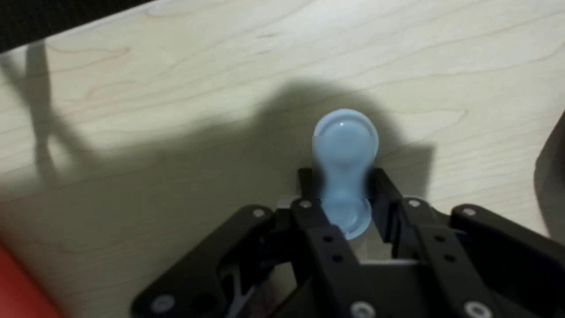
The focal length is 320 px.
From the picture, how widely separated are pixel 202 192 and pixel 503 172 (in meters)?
0.161

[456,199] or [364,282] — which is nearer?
[364,282]

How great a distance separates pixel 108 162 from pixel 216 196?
58 millimetres

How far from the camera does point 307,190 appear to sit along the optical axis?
0.142m

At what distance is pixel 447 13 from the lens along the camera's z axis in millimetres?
146

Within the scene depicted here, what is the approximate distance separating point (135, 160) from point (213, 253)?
0.312 ft

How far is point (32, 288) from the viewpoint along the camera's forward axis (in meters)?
0.186

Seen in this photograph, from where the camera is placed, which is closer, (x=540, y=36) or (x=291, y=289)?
(x=540, y=36)

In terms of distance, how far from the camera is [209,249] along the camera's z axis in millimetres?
99

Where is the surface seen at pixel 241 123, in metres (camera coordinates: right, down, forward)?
(-0.021, -0.018, 0.163)

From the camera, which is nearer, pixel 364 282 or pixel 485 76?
pixel 364 282

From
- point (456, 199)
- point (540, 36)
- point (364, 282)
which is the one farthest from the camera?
point (456, 199)

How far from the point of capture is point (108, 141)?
0.542ft

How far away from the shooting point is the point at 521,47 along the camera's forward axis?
5.95 inches

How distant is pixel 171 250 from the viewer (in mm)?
187

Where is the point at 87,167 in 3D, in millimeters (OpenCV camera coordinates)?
(-103, 4, 170)

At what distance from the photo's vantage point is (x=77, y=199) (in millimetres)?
176

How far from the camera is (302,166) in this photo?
170mm

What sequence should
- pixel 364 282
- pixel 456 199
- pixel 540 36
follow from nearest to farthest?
pixel 364 282 < pixel 540 36 < pixel 456 199

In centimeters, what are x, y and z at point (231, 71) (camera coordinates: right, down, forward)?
(-2.5, -4.2, 15.4)

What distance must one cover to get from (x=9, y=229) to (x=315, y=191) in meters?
0.174

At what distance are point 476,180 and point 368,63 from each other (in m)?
0.087

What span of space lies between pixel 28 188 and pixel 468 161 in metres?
0.234
